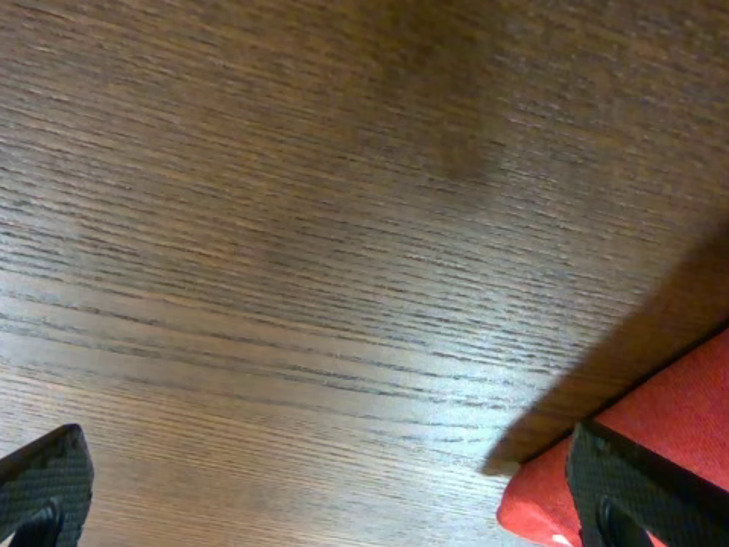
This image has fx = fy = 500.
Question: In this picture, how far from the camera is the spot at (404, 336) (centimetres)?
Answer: About 13.2 centimetres

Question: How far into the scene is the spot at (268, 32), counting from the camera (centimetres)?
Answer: About 9.3 centimetres

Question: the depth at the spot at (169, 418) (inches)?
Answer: About 5.6 inches

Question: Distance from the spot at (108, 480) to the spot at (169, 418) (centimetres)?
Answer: About 3.8 centimetres

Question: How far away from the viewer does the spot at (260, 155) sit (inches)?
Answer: About 4.1 inches

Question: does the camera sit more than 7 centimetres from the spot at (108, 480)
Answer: Yes

